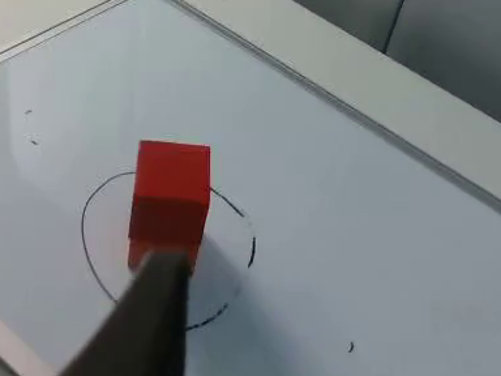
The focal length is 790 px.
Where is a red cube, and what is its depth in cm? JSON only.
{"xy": [170, 182], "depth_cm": 51.4}
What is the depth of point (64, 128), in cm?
67.5
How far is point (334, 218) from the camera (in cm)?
64.9
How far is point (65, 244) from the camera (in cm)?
58.5
